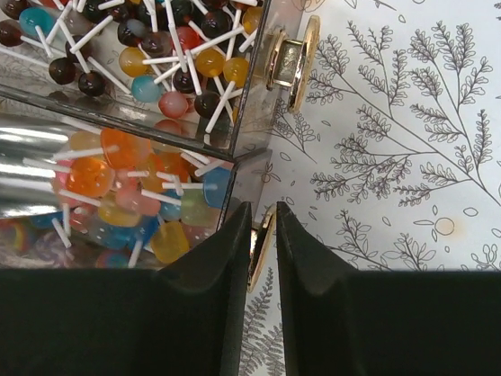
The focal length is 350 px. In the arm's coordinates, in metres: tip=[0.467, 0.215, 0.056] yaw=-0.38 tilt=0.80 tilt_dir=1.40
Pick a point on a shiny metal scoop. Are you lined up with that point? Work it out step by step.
Shiny metal scoop: at (14, 189)
Going straight down, the gripper lands at: (279, 193)
Error right in the image ≈ -0.114 m
Error up in the image ≈ 0.006 m
Image right, in the arm's axes = (cos(yaw), sin(yaw)) = (cos(-0.38), sin(-0.38)) = (0.929, -0.371)
Image up, in the arm's axes = (-sin(yaw), cos(yaw)) = (0.371, 0.929)
Move = error right × image right + error up × image up = -0.114 × (0.929, -0.371) + 0.006 × (0.371, 0.929) = (-0.104, 0.048) m
Goal = tip + move = (0.467, 0.215) + (-0.104, 0.048) = (0.363, 0.263) m
Length of the move = √((-0.104)² + 0.048²) = 0.115 m
Lined up (within 0.02 m)? 0.115 ≥ 0.02, so no
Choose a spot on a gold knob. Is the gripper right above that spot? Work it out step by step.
Gold knob: at (290, 61)
Going straight down, the gripper lands at: (279, 193)
Error right in the image ≈ 0.012 m
Error up in the image ≈ 0.060 m
Image right, in the arm's axes = (cos(yaw), sin(yaw)) = (cos(-0.38), sin(-0.38)) = (0.929, -0.371)
Image up, in the arm's axes = (-sin(yaw), cos(yaw)) = (0.371, 0.929)
Move = error right × image right + error up × image up = 0.012 × (0.929, -0.371) + 0.060 × (0.371, 0.929) = (0.033, 0.051) m
Goal = tip + move = (0.467, 0.215) + (0.033, 0.051) = (0.500, 0.266) m
Length of the move = √(0.033² + 0.051²) = 0.061 m
Lined up (within 0.02 m)? 0.061 ≥ 0.02, so no
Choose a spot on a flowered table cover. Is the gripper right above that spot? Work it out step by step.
Flowered table cover: at (412, 162)
Going straight down, the gripper lands at: (279, 193)
Error right in the image ≈ 0.066 m
Error up in the image ≈ 0.018 m
Image right, in the arm's axes = (cos(yaw), sin(yaw)) = (cos(-0.38), sin(-0.38)) = (0.929, -0.371)
Image up, in the arm's axes = (-sin(yaw), cos(yaw)) = (0.371, 0.929)
Move = error right × image right + error up × image up = 0.066 × (0.929, -0.371) + 0.018 × (0.371, 0.929) = (0.068, -0.008) m
Goal = tip + move = (0.467, 0.215) + (0.068, -0.008) = (0.535, 0.207) m
Length of the move = √(0.068² + (-0.008)²) = 0.068 m
Lined up (within 0.02 m)? 0.068 ≥ 0.02, so no
